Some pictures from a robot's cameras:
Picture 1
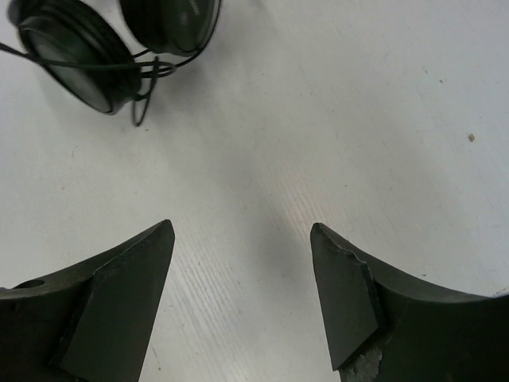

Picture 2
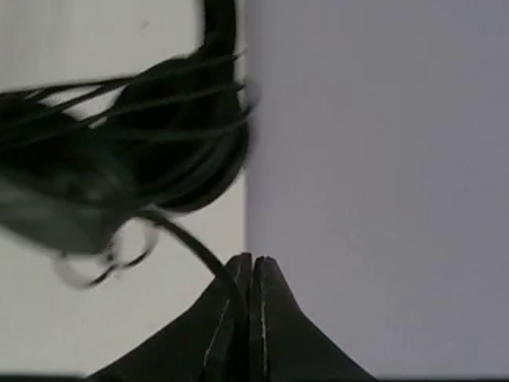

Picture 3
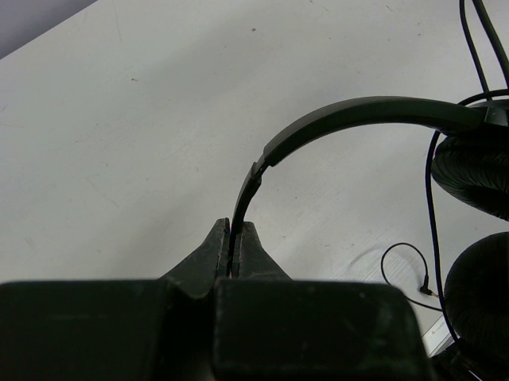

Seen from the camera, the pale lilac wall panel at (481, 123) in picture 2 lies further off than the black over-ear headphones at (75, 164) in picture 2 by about 34.0 cm.
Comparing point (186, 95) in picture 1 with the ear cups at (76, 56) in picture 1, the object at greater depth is point (186, 95) in picture 1.
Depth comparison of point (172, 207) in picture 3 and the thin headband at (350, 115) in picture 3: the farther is point (172, 207) in picture 3.
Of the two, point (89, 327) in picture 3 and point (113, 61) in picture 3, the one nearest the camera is point (89, 327) in picture 3.
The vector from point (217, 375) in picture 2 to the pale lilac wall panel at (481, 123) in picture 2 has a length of 54.7 cm.
